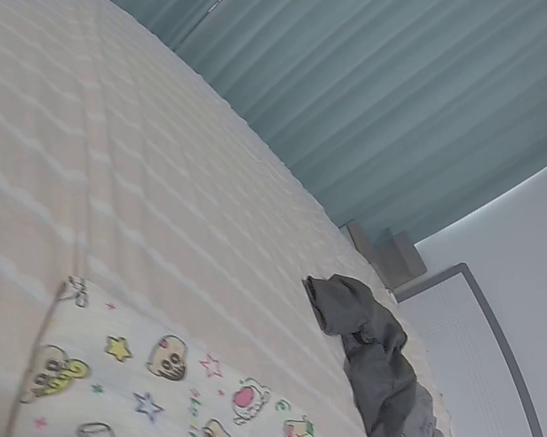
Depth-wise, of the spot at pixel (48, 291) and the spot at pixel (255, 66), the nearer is the spot at pixel (48, 291).
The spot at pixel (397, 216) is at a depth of 2.10 meters.
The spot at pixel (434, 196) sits 2.03 meters from the camera.
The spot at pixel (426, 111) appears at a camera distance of 1.68 meters.
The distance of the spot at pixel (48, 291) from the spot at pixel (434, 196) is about 2.14 meters.
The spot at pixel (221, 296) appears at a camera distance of 0.44 meters.
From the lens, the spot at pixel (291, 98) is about 1.55 meters away.
